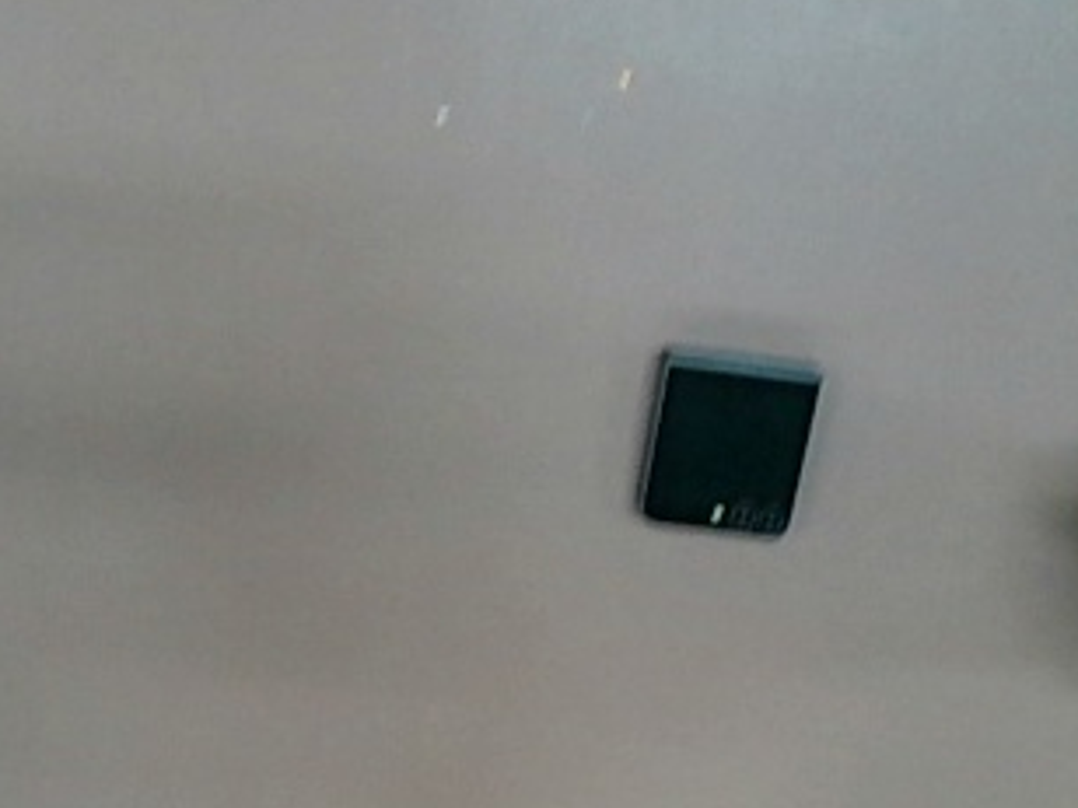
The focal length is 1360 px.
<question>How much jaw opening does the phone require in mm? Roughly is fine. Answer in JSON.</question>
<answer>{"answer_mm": 76}</answer>
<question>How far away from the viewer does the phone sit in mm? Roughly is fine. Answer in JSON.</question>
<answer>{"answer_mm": 635}</answer>
